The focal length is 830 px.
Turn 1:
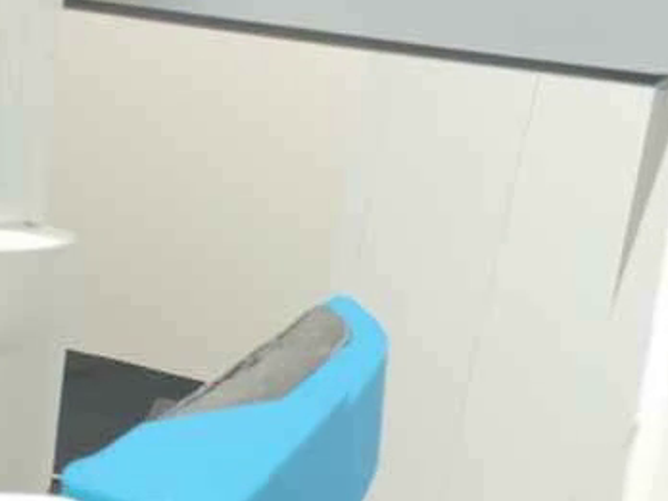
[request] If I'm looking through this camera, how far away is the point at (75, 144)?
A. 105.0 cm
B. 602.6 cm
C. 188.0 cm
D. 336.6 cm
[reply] A.
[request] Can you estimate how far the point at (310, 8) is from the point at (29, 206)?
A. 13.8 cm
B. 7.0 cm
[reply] B.
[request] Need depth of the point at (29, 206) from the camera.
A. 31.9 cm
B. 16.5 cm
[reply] B.
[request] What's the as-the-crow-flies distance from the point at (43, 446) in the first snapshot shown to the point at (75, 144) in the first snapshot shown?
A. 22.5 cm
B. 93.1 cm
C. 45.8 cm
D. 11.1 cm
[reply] B.
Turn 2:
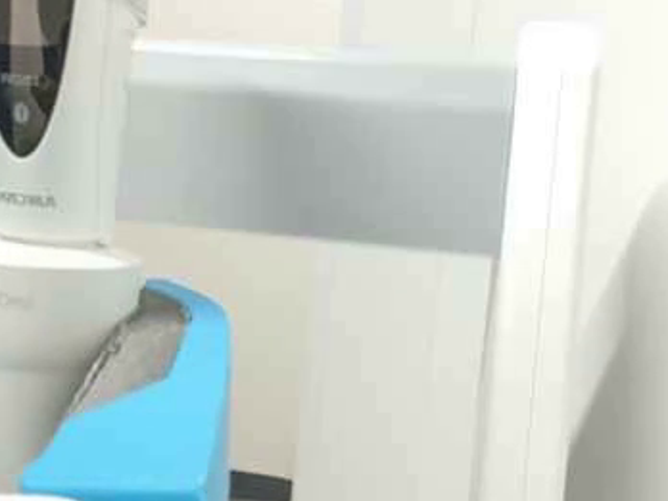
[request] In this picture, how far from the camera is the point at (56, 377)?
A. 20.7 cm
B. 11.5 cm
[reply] B.
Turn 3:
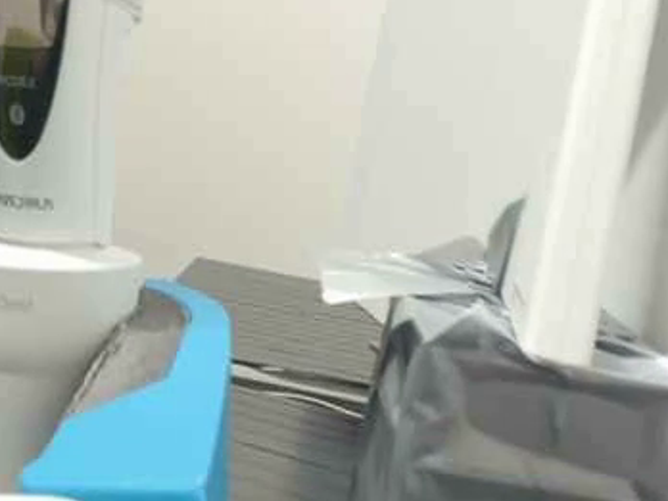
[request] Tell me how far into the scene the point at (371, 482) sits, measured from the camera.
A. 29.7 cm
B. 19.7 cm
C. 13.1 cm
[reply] A.
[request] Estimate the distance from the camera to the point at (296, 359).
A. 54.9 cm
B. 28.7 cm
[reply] A.
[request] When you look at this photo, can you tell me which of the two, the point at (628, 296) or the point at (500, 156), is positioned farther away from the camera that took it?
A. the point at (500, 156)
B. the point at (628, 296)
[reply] A.
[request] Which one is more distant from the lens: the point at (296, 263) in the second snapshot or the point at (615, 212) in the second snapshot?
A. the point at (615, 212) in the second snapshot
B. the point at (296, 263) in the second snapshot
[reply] B.
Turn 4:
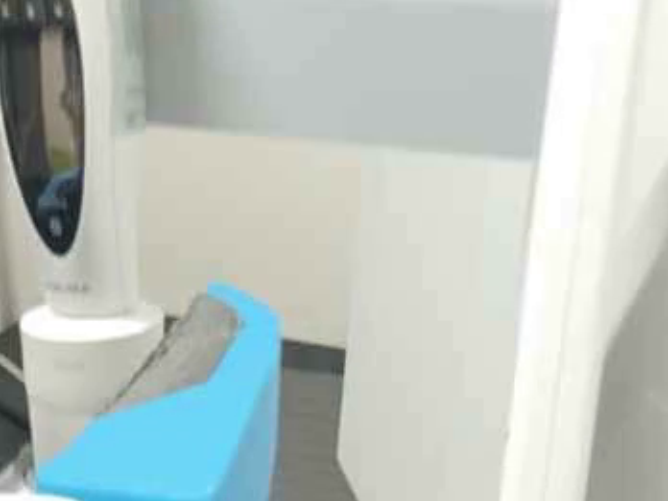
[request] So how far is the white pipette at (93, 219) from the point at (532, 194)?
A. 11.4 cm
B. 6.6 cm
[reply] A.
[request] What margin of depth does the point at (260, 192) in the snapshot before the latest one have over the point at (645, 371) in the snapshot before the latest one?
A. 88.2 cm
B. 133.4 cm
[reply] A.
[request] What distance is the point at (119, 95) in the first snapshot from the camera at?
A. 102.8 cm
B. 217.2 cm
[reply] A.
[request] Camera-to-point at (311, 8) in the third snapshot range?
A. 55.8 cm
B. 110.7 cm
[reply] B.
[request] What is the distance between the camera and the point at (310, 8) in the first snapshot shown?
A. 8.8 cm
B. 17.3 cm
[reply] B.
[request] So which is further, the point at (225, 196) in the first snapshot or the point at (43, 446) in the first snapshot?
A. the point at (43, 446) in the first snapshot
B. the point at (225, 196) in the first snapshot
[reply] B.
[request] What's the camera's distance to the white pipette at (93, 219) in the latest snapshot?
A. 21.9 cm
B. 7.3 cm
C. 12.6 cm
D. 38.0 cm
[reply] A.
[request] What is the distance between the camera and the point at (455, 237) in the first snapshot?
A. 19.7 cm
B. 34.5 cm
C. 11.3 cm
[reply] B.
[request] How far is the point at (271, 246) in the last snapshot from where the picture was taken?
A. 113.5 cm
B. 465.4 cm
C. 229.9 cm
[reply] A.
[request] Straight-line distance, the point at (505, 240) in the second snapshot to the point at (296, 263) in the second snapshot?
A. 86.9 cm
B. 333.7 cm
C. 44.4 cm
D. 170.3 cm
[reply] A.
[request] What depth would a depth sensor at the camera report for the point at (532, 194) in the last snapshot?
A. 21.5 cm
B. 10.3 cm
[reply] A.
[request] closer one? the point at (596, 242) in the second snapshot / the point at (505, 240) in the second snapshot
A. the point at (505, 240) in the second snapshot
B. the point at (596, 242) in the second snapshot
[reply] A.
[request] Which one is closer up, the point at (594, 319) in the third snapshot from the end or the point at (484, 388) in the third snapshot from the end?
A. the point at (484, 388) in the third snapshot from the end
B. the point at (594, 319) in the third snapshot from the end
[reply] A.
